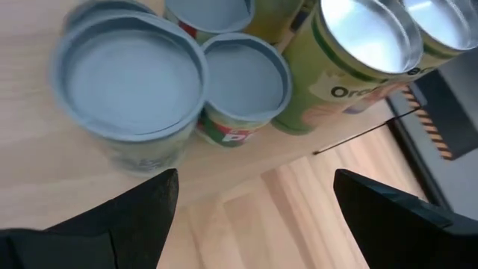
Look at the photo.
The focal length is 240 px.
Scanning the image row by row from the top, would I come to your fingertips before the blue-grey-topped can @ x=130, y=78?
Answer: No.
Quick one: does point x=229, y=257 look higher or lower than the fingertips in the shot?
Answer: Lower.
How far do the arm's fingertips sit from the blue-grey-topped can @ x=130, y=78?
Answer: 3 in.
